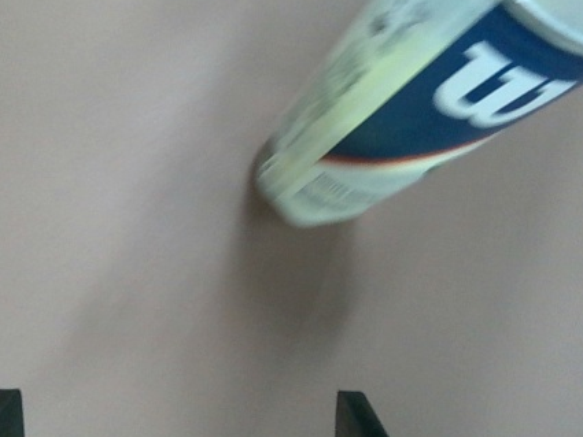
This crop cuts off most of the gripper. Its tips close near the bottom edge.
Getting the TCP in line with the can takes 0.089 metres right and 0.111 metres up.
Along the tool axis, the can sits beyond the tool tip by 0.039 metres.
